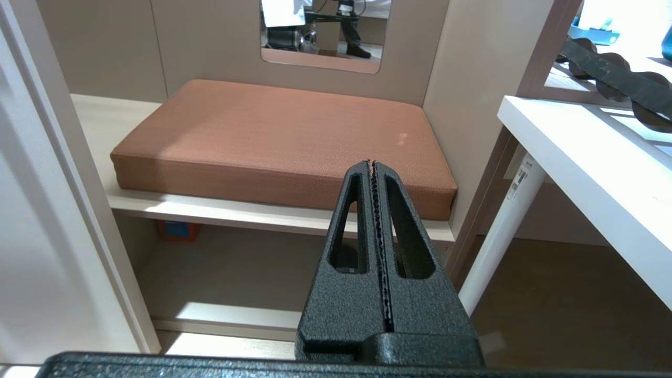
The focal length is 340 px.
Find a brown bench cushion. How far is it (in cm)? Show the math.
Position in the image: (241, 142)
Endpoints: (132, 130), (446, 163)
Size in pixels = sqrt((446 - 132)**2 + (163 - 130)**2) = 316 px
Actual size ~ 66.5 cm
Depth = focal length * actual size / size in pixels = 340 * 66.5 / 316 = 71.6 cm
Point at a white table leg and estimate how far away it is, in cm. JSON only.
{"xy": [528, 180], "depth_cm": 49.5}
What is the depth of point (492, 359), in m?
0.926
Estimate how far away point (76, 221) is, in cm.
54.1
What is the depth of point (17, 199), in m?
0.514
